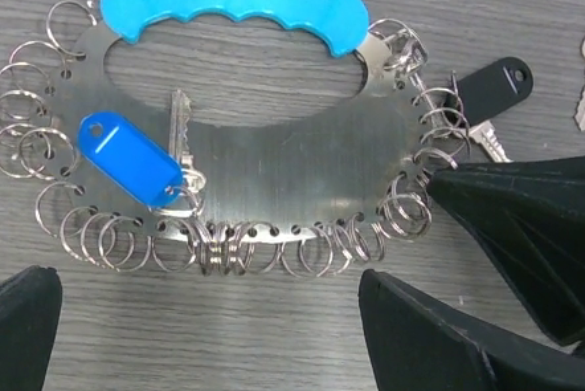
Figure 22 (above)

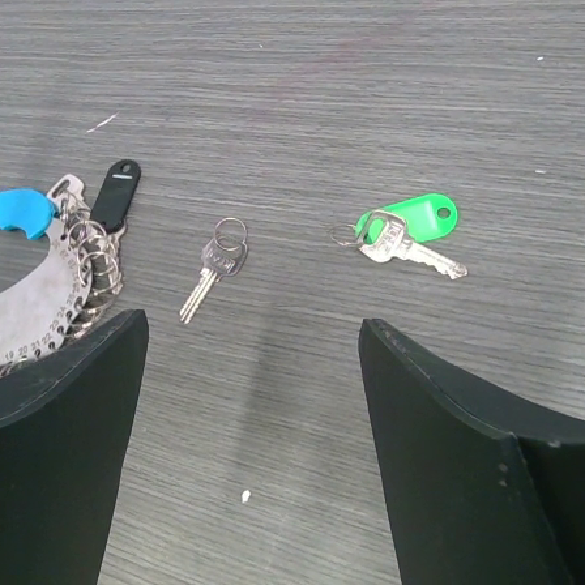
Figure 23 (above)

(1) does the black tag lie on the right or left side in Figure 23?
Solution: left
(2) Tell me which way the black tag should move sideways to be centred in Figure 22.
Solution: left
